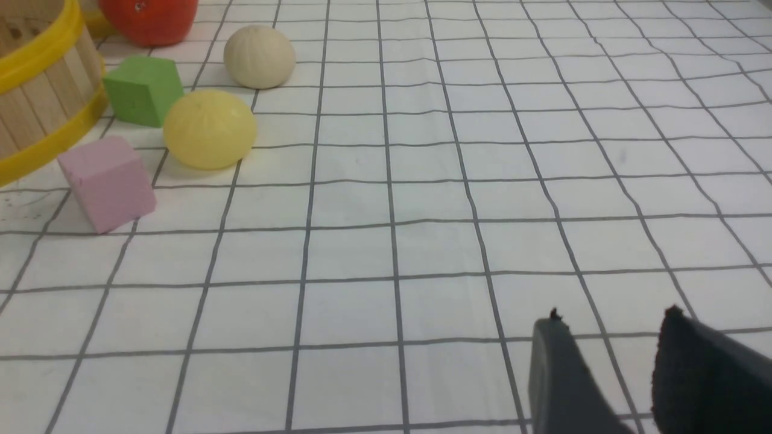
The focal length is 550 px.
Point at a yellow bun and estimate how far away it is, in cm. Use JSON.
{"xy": [210, 124], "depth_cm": 32.5}
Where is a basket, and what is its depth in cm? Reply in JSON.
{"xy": [52, 67], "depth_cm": 33.9}
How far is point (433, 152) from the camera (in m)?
0.361
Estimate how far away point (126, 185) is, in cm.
29.6
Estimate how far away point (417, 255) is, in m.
0.293
